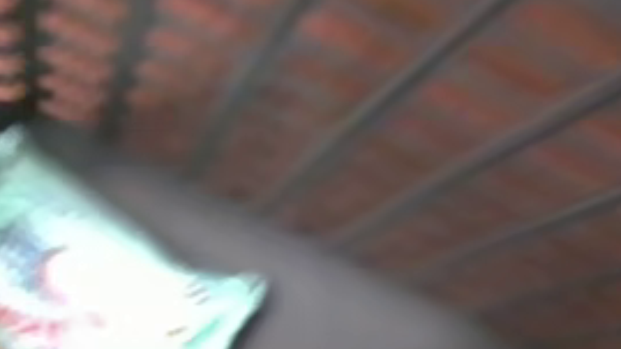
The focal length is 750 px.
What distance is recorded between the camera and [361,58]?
207mm

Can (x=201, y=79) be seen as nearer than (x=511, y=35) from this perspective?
No

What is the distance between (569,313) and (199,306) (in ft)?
0.50

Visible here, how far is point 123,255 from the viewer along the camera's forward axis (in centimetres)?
29.8

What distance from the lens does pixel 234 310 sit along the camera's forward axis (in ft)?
1.04

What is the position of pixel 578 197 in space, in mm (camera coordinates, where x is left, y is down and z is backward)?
(-82, 7, -227)

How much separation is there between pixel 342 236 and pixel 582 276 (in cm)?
10.0

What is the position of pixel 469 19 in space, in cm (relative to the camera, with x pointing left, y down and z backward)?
(-3.7, -3.6, -17.8)

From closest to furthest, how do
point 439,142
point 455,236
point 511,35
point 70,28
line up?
point 511,35
point 439,142
point 70,28
point 455,236

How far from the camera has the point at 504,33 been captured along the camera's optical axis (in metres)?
0.18

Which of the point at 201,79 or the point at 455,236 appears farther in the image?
the point at 455,236

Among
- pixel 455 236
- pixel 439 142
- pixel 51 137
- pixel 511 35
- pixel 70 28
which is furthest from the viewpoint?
pixel 51 137

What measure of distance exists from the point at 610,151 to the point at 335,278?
172 mm

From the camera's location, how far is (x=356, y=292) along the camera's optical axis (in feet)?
1.16

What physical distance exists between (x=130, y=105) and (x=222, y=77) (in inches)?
2.22

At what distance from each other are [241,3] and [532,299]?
0.576 feet

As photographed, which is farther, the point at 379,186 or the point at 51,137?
the point at 51,137

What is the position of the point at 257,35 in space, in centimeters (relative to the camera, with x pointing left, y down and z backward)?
(1.5, -3.9, -21.6)

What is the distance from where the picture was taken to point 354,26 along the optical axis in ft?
0.64

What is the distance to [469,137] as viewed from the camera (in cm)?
22.1

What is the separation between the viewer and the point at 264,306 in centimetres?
33.9

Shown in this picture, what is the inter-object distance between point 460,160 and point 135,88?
117mm

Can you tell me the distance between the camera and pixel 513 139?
0.21m
